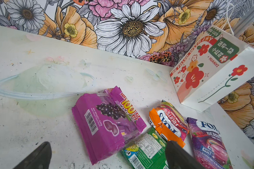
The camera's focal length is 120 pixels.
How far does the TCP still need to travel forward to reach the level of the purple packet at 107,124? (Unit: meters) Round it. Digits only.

0.13

